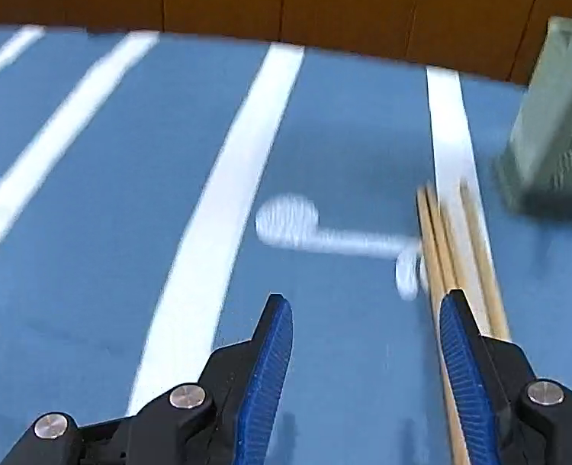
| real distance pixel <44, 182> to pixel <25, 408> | 138 millimetres. |
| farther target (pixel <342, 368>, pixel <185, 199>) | Pixel <185, 199>. |
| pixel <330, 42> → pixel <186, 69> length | 1125 millimetres. |
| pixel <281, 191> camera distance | 262 millimetres. |
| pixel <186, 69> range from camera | 344 millimetres. |
